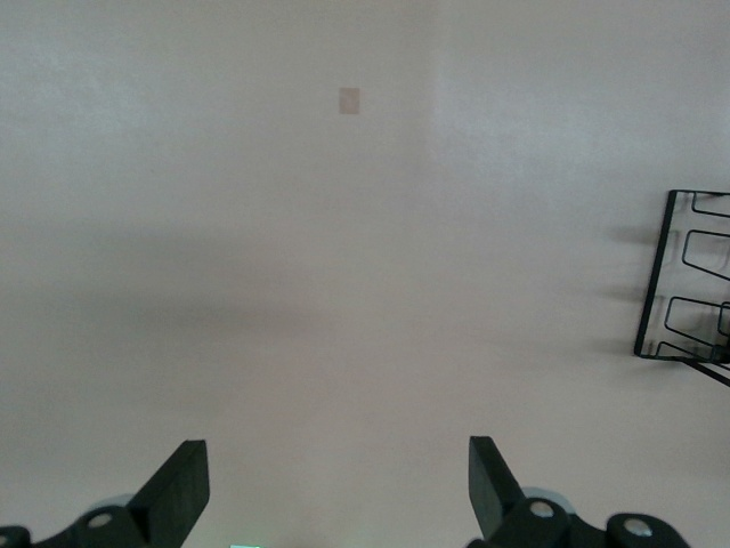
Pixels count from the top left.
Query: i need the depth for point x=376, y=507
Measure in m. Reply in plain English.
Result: Point x=376, y=507 sits about 0.640 m away.
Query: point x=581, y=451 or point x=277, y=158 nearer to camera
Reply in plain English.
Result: Point x=277, y=158, it seems.
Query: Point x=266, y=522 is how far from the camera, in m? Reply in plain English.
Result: Depth: 0.639 m.
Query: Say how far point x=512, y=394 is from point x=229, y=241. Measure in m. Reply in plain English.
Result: I get 0.429 m.
